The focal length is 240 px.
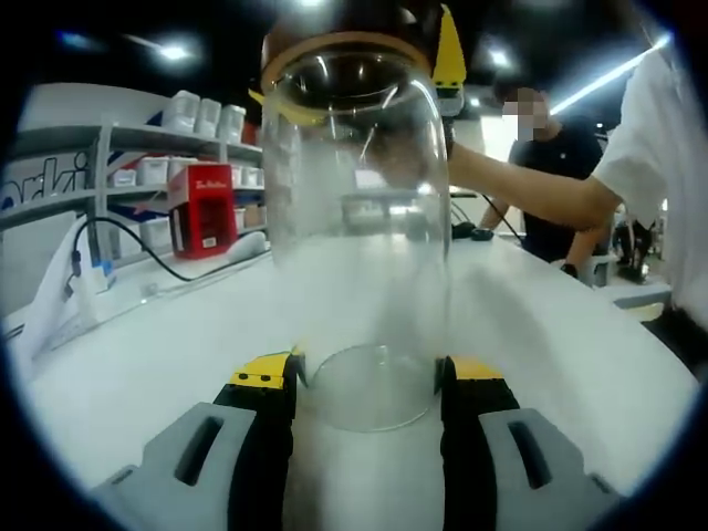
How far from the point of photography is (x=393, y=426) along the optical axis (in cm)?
8.9

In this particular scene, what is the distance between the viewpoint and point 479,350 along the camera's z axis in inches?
5.43

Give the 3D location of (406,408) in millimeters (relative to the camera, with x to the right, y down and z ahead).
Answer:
(20, 65, 92)

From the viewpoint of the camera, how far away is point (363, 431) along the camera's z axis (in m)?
0.088

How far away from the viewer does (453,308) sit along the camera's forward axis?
206mm

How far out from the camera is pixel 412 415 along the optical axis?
9.2 cm

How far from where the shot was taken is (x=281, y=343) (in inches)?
6.56

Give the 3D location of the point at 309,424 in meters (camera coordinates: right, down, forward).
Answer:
(-0.026, 0.076, 0.092)

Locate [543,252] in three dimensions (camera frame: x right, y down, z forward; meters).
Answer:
(0.640, -0.049, 0.652)

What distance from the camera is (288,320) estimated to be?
0.675 ft

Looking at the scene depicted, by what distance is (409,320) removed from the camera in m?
0.191

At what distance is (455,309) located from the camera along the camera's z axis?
0.204 metres
